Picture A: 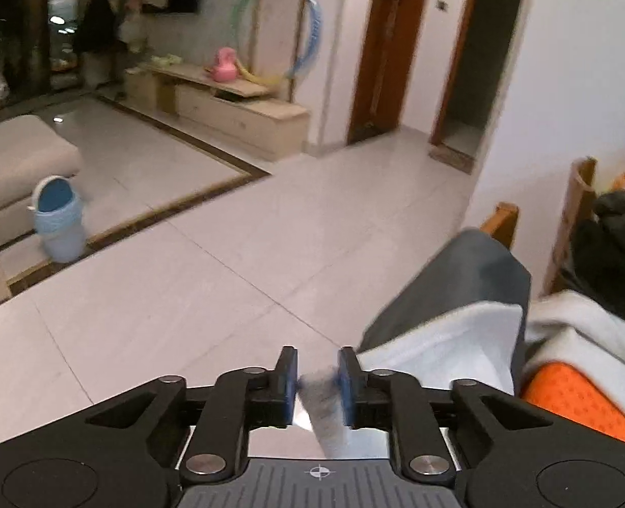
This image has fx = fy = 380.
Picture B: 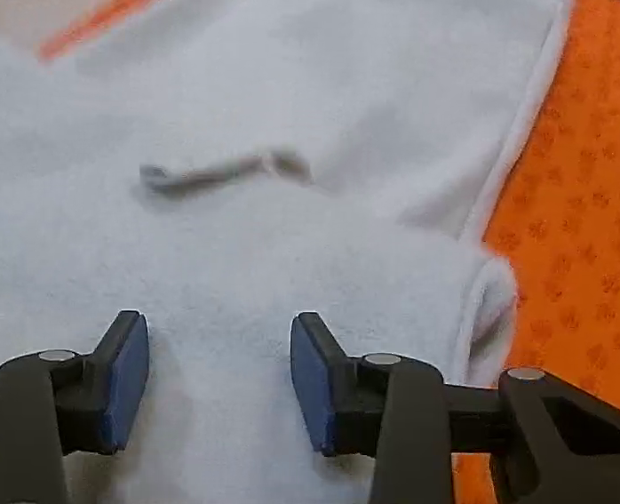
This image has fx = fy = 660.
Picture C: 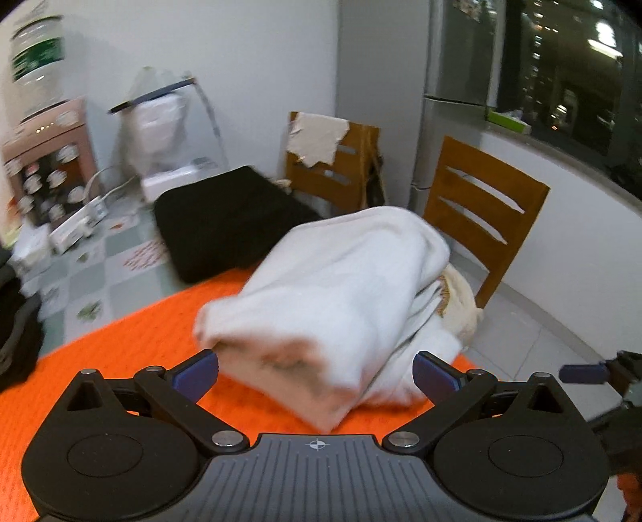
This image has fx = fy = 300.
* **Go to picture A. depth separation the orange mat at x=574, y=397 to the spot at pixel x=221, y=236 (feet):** 5
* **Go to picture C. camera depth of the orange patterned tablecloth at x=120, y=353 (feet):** 1
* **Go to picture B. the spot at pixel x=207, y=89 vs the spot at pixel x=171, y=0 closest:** spot at pixel x=207, y=89
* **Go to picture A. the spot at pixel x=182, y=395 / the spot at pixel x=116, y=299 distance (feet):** 5
